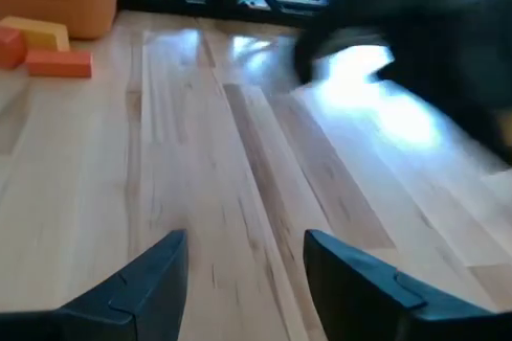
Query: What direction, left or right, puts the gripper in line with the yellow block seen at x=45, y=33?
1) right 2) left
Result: 2
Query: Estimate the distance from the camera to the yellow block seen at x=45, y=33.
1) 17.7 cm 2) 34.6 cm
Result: 2
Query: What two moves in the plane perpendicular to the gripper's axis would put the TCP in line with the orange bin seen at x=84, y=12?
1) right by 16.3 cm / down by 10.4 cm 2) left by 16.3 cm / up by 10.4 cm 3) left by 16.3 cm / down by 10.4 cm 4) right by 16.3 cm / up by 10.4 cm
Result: 2
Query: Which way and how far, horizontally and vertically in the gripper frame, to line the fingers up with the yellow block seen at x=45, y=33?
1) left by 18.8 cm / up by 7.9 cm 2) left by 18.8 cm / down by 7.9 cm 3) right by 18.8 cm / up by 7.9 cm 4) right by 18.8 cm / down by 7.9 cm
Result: 1
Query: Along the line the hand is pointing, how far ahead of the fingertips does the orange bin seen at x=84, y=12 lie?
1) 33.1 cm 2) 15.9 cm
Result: 1
